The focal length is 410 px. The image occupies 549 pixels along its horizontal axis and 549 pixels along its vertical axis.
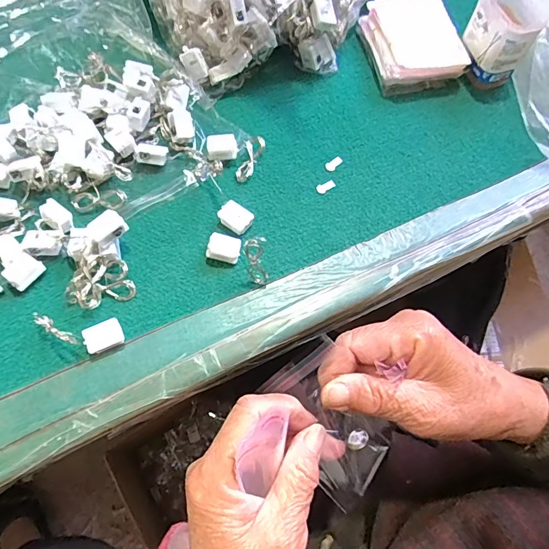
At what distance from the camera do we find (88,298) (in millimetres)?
321

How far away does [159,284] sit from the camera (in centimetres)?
34.0

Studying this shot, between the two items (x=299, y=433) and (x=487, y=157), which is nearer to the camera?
(x=299, y=433)

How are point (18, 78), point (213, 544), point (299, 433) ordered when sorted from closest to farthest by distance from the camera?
1. point (213, 544)
2. point (299, 433)
3. point (18, 78)

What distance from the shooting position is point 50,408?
29.7 centimetres

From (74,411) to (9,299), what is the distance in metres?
0.111

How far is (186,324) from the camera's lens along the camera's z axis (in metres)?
0.327

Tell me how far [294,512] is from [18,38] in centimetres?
50.8

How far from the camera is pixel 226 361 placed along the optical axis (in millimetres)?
318

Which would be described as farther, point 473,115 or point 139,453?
point 139,453

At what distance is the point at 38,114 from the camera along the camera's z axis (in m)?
0.382

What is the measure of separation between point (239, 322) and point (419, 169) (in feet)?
0.753

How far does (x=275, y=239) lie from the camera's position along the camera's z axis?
0.362 meters

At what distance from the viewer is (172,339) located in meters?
0.321

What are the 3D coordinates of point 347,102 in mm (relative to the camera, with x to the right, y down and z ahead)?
(75, -177, 430)

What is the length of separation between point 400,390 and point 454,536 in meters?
0.090

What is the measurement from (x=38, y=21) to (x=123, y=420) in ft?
1.391

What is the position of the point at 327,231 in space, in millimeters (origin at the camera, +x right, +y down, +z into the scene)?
(47, -38, 368)

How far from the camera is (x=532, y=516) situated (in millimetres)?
228

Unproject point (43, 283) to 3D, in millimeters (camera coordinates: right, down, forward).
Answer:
(-193, 7, 336)

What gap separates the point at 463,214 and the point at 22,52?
467 millimetres

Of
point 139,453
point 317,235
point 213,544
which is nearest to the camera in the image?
point 213,544

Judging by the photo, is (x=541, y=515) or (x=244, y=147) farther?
(x=244, y=147)
